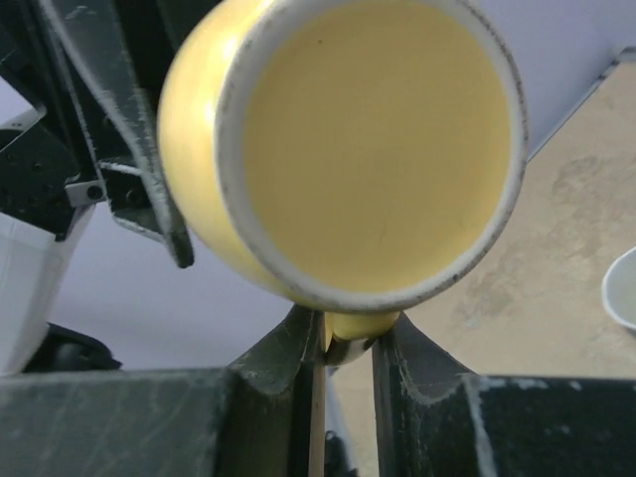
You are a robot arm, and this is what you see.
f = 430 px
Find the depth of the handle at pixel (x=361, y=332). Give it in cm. 10.4 cm
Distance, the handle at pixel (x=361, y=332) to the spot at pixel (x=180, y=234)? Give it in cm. 8.0 cm
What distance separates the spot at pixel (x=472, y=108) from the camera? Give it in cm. 7.6 cm
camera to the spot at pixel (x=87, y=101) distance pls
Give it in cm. 18.3 cm
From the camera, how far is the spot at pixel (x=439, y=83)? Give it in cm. 7.5 cm
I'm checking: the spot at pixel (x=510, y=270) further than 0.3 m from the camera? yes
